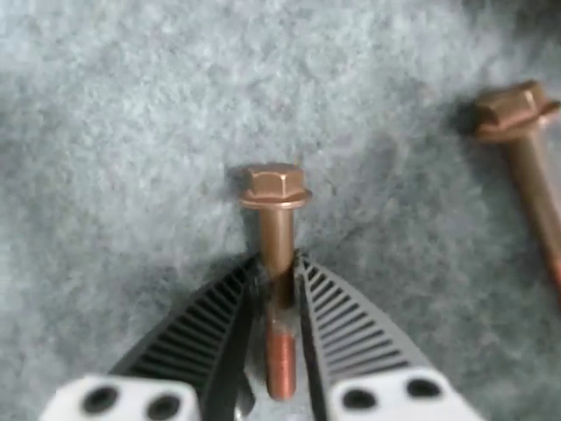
The 3D distance between the copper bolt seen at (276, 189) and pixel (477, 43) comes to 6 centimeters.
The distance separating pixel (19, 88) and pixel (252, 117) is roughly 7 centimeters.
The segment joining pixel (182, 158) and pixel (543, 182) has a length of 10 centimeters.
The range from the camera to the copper bolt seen at (276, 189) is 11 centimeters.
Looking through the camera, pixel (182, 158) is about 12 centimeters away.
The camera is separated from pixel (233, 306) by 10 centimeters.
The photo places pixel (252, 117) at a depth of 11 centimeters.
The vector from pixel (233, 306) to pixel (355, 89) has a length of 7 centimeters.
